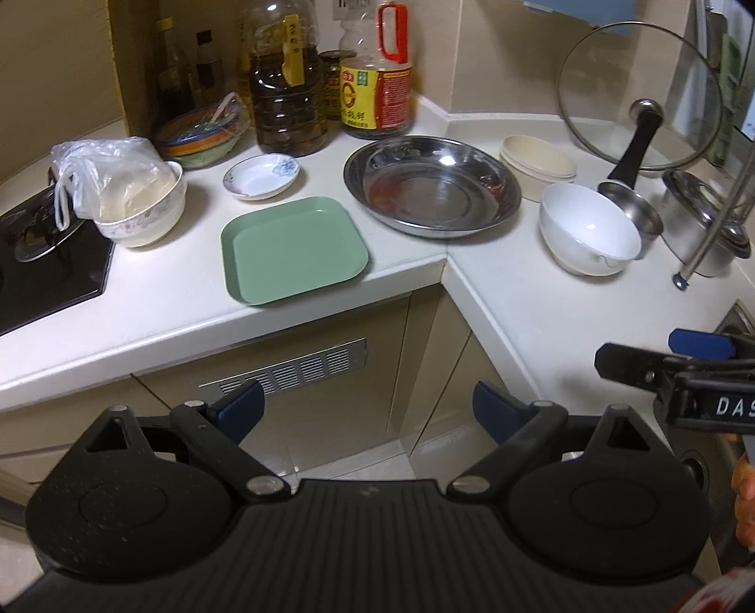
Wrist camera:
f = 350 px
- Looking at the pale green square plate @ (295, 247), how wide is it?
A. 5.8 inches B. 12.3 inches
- A. 5.8 inches
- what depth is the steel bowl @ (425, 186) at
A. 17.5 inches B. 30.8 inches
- A. 17.5 inches
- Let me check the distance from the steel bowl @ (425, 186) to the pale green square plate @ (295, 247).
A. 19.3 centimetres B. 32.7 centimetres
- A. 19.3 centimetres
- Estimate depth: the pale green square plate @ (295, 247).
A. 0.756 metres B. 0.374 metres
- B. 0.374 metres
